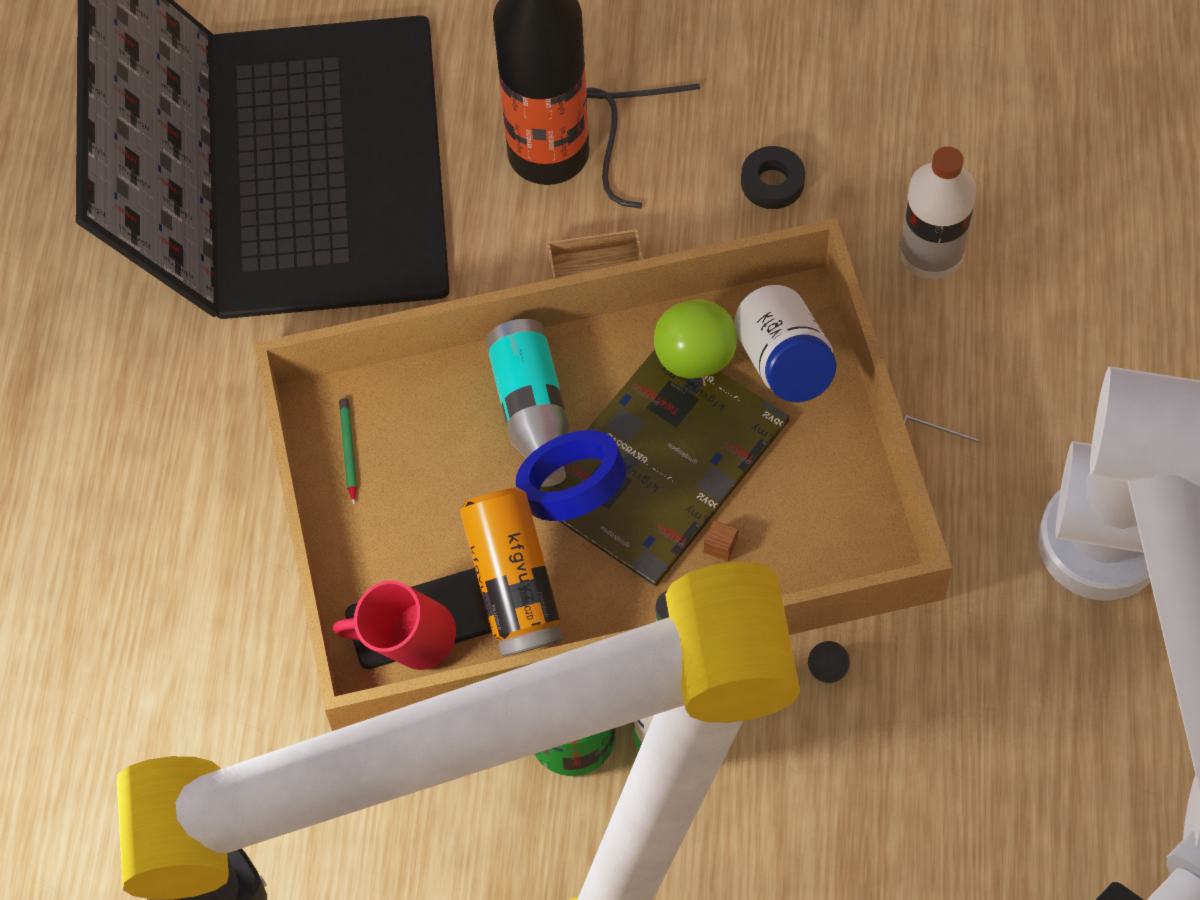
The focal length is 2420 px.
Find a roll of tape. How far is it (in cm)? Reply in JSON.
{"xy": [562, 456], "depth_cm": 234.9}
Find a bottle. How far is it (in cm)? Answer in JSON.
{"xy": [527, 387], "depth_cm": 238.7}
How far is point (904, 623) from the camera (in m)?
2.331
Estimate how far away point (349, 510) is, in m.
2.398
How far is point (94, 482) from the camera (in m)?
2.424
